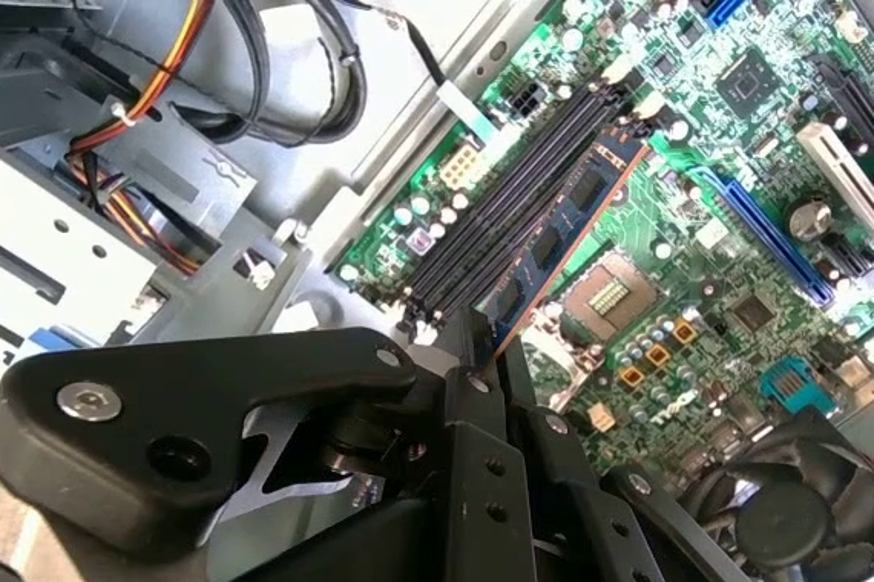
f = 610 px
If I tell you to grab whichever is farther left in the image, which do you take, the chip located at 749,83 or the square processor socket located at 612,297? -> The square processor socket.
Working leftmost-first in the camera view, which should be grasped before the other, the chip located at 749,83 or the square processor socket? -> The square processor socket.
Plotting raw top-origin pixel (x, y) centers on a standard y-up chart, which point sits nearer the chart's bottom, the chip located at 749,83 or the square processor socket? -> The chip.
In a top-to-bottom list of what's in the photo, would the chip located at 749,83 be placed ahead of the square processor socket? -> Yes.
